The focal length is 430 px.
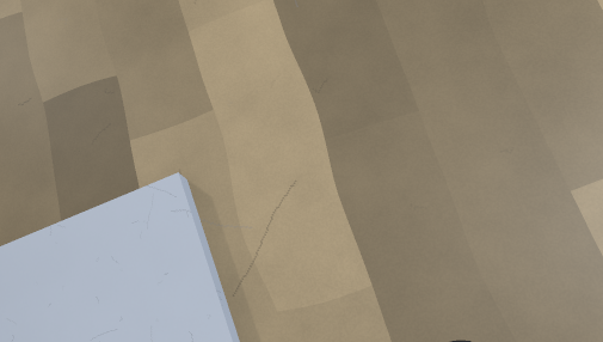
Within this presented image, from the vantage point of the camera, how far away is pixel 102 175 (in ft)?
0.569

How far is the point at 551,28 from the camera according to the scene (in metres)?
0.175

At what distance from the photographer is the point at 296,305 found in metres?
0.151

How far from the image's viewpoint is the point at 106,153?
0.176 meters

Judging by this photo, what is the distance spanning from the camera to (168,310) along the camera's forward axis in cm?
14.4

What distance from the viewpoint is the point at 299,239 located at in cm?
15.8

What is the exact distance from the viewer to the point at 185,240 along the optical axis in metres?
0.152

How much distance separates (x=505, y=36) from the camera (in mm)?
176

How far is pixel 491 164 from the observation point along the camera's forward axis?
0.527ft

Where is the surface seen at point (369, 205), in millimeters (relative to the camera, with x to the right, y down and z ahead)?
(24, 13, 160)
